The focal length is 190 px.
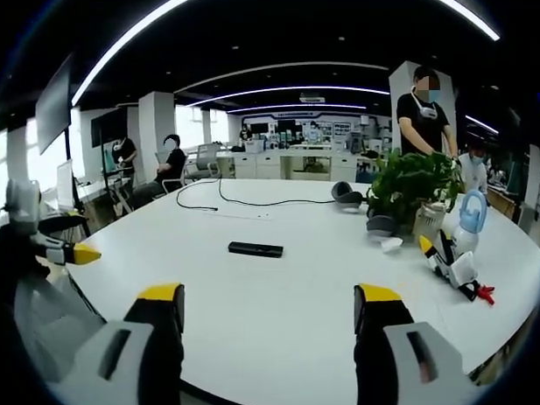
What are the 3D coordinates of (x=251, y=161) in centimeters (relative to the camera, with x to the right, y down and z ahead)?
(-26.5, -59.4, 261.2)

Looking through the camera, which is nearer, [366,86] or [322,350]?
[322,350]

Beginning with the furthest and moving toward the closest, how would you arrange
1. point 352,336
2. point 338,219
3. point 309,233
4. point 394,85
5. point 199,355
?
point 394,85 → point 338,219 → point 309,233 → point 352,336 → point 199,355

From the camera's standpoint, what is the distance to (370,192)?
0.62 metres

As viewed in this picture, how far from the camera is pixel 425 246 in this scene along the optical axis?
13.54 inches

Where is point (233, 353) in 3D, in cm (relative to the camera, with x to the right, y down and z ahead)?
(-5.8, 23.8, 21.3)

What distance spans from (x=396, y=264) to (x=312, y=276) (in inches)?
9.70

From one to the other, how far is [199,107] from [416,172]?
5.33 meters

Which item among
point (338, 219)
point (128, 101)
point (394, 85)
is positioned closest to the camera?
point (338, 219)

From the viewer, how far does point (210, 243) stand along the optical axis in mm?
532

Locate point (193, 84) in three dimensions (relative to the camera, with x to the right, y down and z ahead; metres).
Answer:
(-1.621, -2.529, 3.106)

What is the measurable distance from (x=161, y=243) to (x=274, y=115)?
509.9 cm

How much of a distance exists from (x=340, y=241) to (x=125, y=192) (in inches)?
103.57

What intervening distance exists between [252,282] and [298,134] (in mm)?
4245

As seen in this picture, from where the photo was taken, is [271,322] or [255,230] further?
[255,230]

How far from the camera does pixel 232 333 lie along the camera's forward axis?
25.2cm

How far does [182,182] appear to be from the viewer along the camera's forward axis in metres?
2.21

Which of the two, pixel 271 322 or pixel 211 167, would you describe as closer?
pixel 271 322

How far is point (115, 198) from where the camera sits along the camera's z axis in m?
1.91

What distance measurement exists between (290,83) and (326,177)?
2589mm

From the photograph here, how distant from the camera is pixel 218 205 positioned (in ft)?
2.77

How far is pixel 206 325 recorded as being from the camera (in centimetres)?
26.3

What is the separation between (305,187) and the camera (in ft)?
3.56
